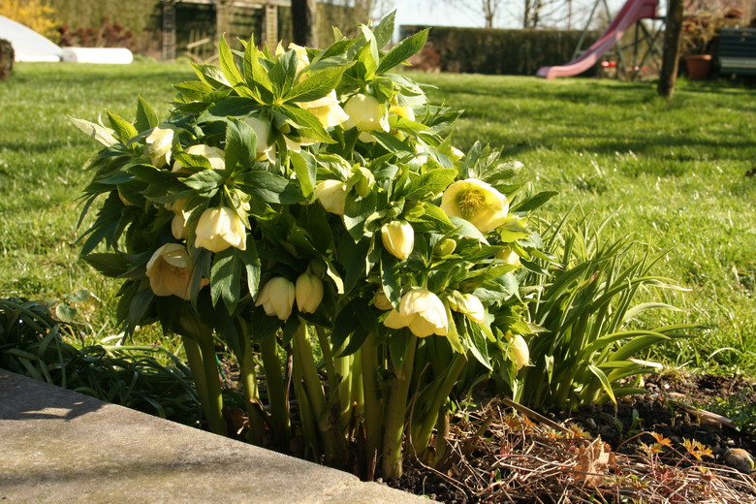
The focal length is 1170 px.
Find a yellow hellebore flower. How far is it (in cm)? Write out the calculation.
Pixel: (476, 204)
Edge pixels: (444, 192), (506, 215)
Apparent span = sqrt((506 - 444)^2 + (215 - 192)^2) = 66 px
Physical span: about 6.6 cm
Depth = focal length * physical span / apparent span = 1170 * 6.6 / 66 = 117.0 cm
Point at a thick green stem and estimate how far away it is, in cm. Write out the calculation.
Pixel: (397, 414)
Edge pixels: (388, 477), (410, 336)
Apparent span = sqrt((410 - 388)^2 + (477 - 336)^2) = 143 px
Physical span: about 15.4 cm
Depth = focal length * physical span / apparent span = 1170 * 15.4 / 143 = 126.0 cm
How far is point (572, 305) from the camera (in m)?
1.518
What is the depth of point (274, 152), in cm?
112.8
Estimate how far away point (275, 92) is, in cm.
112.2
